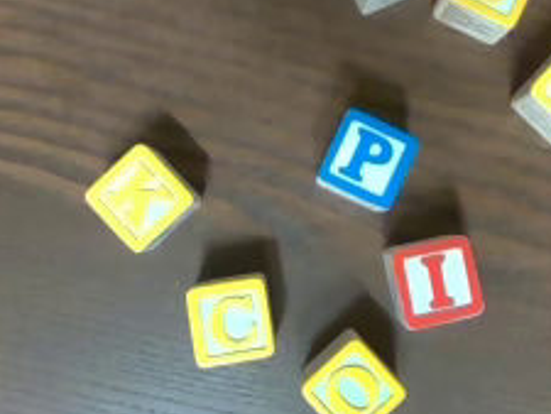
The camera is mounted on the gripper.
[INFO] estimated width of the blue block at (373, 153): 3.0 cm
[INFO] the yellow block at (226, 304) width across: 3.0 cm
